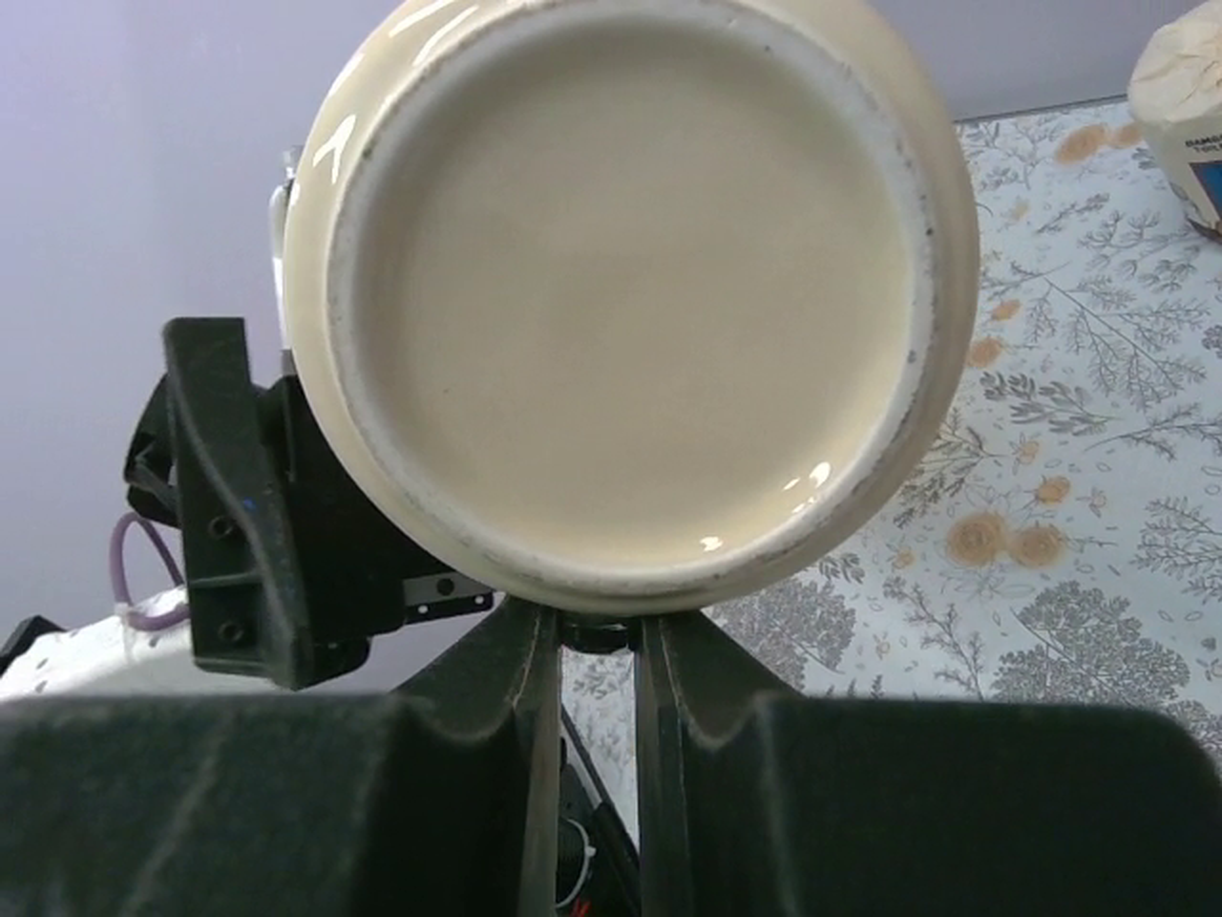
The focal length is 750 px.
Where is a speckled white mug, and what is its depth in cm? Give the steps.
Pixel: (631, 258)
Opposite edges: (285, 307), (974, 307)
Apparent span = 974 − 285 = 689 px
Actual span ≈ 7.8 cm
Depth = focal length × actual span ÷ apparent span = 750 × 7.8 ÷ 689 = 8.5 cm
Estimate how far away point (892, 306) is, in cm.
8.3
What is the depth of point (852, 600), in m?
0.543
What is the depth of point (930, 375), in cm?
8.7
